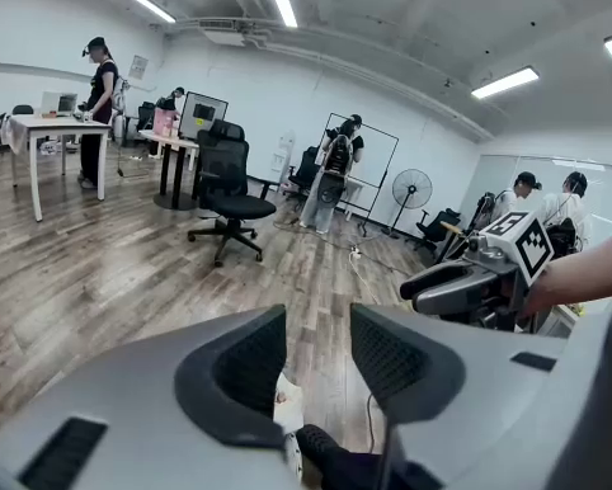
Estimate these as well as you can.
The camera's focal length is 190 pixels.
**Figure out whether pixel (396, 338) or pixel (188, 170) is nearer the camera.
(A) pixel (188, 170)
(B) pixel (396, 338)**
B

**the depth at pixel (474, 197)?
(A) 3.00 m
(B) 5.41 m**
A

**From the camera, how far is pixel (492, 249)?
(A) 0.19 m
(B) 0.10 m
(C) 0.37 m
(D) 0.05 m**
A

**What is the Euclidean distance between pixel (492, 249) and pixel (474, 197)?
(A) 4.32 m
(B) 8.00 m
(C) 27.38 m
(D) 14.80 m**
A

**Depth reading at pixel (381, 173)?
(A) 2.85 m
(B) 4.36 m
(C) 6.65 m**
A

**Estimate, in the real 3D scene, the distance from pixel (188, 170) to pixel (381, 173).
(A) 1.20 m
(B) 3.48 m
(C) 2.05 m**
B

